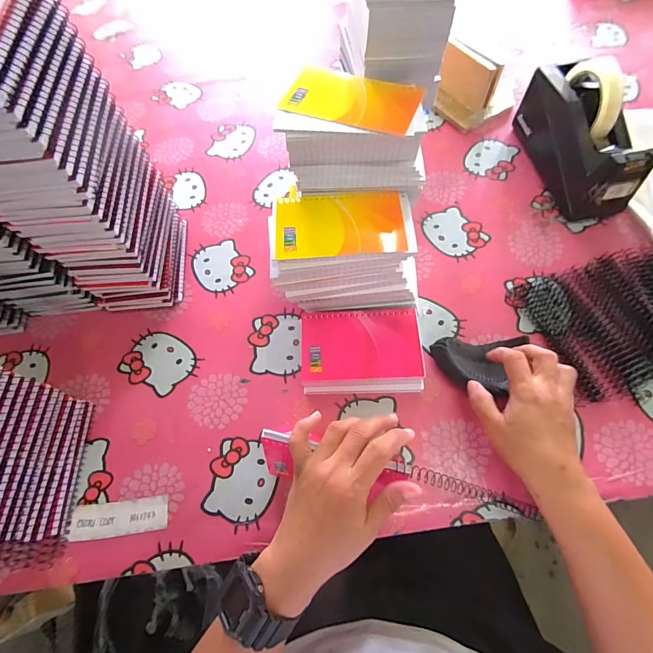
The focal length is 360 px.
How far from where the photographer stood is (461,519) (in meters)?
0.352

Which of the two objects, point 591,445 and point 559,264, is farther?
point 559,264

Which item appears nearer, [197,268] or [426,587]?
[426,587]

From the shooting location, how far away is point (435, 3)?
33.0cm

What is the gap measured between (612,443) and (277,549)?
13.73 inches

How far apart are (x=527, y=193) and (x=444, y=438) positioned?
0.372 meters

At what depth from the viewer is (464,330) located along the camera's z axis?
1.420ft

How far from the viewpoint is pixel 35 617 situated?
2.257ft

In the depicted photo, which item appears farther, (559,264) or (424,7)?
(559,264)

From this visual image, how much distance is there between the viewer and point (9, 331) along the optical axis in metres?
0.451

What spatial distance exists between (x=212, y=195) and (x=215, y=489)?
0.409 metres

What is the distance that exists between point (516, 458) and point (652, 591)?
0.411ft

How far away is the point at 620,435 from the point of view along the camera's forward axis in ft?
1.227

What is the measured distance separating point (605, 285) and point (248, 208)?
478 millimetres

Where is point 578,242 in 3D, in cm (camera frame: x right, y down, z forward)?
(32.9, -10.9, 47.1)

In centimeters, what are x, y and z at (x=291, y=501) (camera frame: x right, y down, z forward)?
(-2.9, 14.4, 29.6)

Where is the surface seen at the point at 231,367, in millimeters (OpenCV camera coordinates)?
(-112, 48, 427)

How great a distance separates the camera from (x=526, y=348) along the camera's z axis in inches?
14.67

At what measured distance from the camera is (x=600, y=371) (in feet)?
1.294

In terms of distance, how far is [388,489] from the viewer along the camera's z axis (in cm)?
28.3

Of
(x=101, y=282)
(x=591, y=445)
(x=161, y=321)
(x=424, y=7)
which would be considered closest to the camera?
(x=424, y=7)

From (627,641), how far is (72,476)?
1.651 ft

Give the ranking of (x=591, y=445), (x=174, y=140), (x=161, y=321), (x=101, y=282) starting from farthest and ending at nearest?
(x=174, y=140) > (x=161, y=321) > (x=101, y=282) > (x=591, y=445)
